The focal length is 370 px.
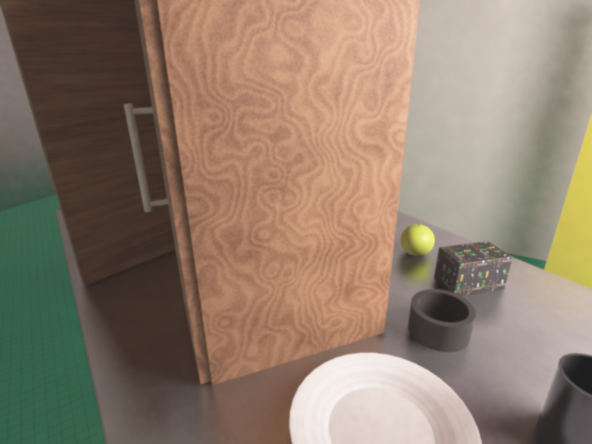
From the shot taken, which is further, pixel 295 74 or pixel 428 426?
pixel 428 426

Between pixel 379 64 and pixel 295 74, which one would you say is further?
pixel 379 64

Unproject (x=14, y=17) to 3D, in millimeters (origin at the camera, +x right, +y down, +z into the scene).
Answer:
(-411, -299, 541)

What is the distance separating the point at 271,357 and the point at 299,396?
78mm

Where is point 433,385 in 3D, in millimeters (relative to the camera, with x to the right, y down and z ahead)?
(177, 210, 477)

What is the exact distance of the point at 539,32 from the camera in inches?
80.91

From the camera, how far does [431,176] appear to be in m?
2.63

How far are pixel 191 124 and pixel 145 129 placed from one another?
1.368 ft

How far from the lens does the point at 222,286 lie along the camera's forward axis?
45.0 centimetres

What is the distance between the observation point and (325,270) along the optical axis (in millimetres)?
500

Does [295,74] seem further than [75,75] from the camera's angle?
No

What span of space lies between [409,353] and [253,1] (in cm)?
49.7

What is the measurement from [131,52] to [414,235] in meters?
0.65

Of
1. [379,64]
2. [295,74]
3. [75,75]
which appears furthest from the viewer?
[75,75]

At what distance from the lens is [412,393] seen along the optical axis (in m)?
0.48

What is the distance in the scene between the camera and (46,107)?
59.9 centimetres

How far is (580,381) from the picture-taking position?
428 mm

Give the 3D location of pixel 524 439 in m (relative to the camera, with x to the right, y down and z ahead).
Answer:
(0.263, 0.251, 0.426)

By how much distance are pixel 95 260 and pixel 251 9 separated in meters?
0.58

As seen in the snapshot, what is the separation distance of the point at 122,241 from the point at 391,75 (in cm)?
60.5

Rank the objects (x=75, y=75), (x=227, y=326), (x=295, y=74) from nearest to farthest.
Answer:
(x=295, y=74) → (x=227, y=326) → (x=75, y=75)

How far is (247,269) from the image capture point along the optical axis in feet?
1.49

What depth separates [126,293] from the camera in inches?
27.62
